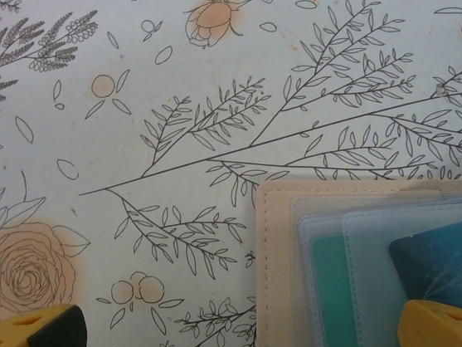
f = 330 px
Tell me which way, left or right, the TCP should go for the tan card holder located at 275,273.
right
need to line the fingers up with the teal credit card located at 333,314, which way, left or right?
right
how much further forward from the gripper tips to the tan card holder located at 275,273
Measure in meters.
0.018 meters
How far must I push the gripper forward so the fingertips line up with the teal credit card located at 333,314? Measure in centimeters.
0.8 centimeters
